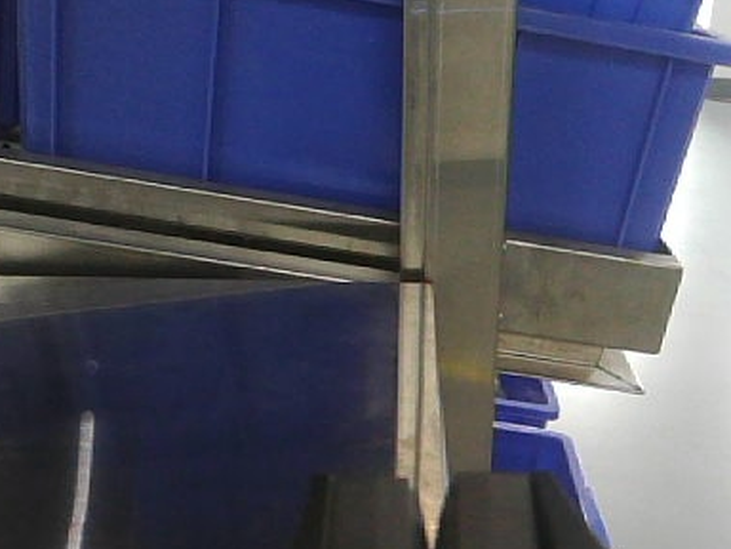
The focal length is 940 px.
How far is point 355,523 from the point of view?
10.3 cm

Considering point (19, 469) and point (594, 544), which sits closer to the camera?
point (594, 544)

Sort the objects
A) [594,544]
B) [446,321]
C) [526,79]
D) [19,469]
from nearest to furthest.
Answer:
1. [594,544]
2. [19,469]
3. [446,321]
4. [526,79]

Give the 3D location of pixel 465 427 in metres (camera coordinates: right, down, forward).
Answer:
(0.063, 0.097, 0.593)

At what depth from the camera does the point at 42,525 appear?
1.205 feet

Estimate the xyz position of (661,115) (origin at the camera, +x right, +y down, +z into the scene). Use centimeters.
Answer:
(20.0, -10.8, 62.8)

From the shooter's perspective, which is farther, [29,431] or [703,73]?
[703,73]

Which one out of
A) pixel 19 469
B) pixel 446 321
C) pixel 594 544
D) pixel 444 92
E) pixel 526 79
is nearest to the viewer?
pixel 594 544

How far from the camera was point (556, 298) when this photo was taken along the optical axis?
649 millimetres

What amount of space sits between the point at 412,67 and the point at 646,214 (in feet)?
0.791

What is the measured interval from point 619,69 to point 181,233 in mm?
310

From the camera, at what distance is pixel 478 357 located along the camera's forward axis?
56.3 centimetres

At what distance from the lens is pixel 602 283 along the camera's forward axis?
64.4 centimetres

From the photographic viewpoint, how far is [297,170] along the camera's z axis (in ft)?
2.084

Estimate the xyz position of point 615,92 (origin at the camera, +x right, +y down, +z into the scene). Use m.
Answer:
(0.167, -0.121, 0.621)

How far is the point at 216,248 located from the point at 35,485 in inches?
9.90

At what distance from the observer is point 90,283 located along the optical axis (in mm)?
594

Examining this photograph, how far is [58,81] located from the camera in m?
0.634

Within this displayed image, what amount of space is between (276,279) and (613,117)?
250 millimetres

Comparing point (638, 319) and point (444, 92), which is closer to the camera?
point (444, 92)

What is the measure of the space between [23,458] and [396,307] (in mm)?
228

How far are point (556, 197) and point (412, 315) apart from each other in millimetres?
165

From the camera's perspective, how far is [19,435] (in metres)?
0.432
